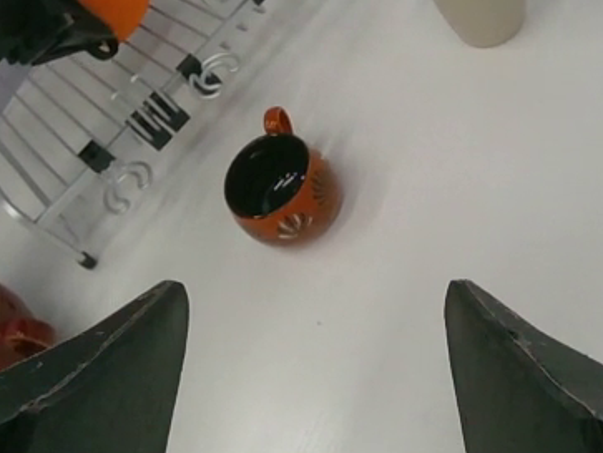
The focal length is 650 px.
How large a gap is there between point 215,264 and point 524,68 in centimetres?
28.9

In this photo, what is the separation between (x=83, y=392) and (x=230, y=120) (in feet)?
1.774

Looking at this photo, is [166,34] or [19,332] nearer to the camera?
[19,332]

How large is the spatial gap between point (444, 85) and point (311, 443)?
0.952ft

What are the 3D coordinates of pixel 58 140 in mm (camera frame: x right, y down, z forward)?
(-267, -96, 726)

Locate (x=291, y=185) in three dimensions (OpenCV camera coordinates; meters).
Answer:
(-0.007, -0.033, 0.513)

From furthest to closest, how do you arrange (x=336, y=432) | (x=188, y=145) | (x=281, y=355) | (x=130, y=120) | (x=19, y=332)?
(x=188, y=145)
(x=130, y=120)
(x=19, y=332)
(x=281, y=355)
(x=336, y=432)

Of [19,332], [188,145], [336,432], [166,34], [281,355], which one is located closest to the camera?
[336,432]

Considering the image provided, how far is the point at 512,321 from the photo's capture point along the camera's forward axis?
0.379 feet

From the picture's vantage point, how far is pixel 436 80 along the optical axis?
52.0cm

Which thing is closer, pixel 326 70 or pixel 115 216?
pixel 326 70

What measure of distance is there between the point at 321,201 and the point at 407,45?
17.8 cm

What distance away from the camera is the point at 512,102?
0.477m

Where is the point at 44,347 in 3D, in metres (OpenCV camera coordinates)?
(-0.202, 0.095, 0.521)

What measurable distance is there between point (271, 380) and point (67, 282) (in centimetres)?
25.1

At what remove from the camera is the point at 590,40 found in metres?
0.469

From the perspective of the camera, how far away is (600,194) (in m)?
0.412

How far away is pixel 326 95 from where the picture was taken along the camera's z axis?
57.1cm

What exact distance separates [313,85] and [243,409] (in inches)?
11.28

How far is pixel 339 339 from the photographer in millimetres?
453

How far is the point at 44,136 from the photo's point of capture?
743 millimetres

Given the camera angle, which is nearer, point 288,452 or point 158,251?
point 288,452

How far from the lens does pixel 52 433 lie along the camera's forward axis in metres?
0.078
